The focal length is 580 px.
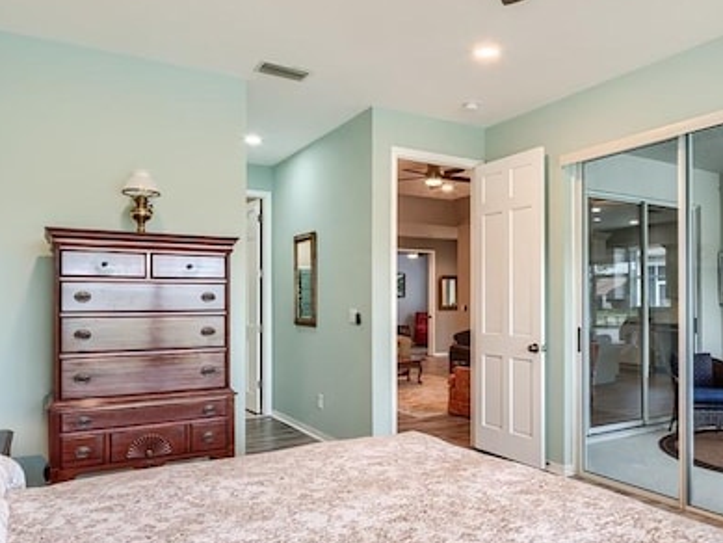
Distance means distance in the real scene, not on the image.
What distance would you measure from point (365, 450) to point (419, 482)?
0.45m

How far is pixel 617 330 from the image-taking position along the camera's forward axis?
13.1 ft

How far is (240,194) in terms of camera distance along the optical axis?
4.00 m

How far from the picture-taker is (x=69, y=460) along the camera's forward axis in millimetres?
2964

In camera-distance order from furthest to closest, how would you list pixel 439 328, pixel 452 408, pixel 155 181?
pixel 439 328, pixel 452 408, pixel 155 181

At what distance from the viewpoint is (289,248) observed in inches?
238

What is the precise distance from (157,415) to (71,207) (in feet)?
4.36

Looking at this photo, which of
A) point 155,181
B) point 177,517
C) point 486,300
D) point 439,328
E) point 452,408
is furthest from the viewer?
point 439,328

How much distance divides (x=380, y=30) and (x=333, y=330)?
2529mm

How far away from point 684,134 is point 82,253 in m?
3.38

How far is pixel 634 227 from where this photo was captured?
12.6 feet

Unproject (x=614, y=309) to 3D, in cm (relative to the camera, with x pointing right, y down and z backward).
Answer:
(182, 28, -400)

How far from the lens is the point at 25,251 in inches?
137

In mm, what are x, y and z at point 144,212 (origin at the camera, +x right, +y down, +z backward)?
(-1236, -329, -3577)

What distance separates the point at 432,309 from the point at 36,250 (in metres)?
9.90

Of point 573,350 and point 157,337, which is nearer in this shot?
point 157,337

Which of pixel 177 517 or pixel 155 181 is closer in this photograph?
pixel 177 517

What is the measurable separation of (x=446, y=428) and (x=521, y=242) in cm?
243

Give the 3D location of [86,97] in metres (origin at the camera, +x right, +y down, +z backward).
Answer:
(-1.57, -1.00, -3.66)

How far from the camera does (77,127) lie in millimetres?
3631

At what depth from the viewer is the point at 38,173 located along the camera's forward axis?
3530 millimetres

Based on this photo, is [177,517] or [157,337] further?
[157,337]

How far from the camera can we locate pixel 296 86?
13.6ft
